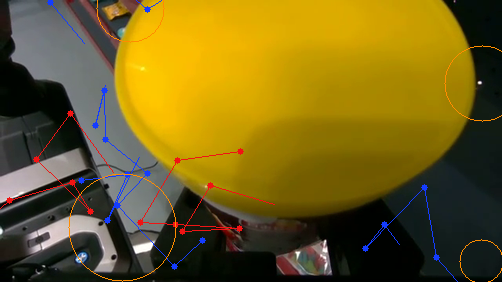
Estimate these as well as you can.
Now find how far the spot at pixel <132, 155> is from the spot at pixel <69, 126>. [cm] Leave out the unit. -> 97.2
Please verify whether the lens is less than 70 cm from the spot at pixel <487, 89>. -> Yes
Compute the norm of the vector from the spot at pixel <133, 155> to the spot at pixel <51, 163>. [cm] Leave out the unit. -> 101.2
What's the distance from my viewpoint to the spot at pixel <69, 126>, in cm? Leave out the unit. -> 47.1
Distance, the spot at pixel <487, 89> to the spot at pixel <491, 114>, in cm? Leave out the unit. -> 4.3
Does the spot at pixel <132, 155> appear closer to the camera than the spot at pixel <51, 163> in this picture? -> No
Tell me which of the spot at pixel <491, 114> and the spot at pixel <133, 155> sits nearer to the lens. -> spot at pixel <491, 114>
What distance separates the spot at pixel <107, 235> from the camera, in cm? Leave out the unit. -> 39.8
